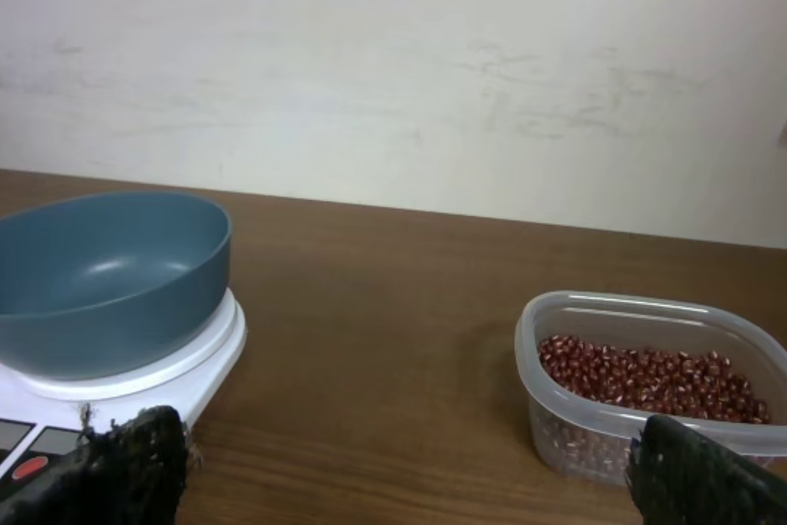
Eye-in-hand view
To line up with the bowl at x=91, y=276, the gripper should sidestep left.
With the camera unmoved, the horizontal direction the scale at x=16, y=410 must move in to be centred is right.
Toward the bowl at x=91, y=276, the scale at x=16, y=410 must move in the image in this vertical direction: up.
